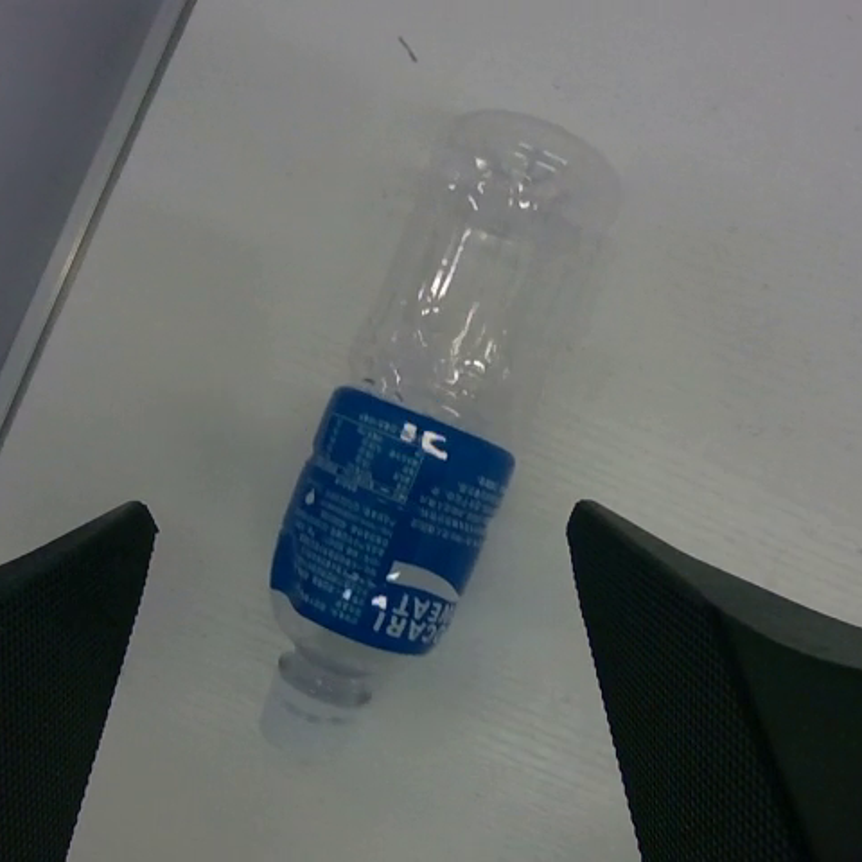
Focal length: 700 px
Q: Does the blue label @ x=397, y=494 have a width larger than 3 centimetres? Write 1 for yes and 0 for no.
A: 1
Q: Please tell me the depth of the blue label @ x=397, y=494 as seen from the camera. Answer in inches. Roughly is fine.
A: 8 inches.
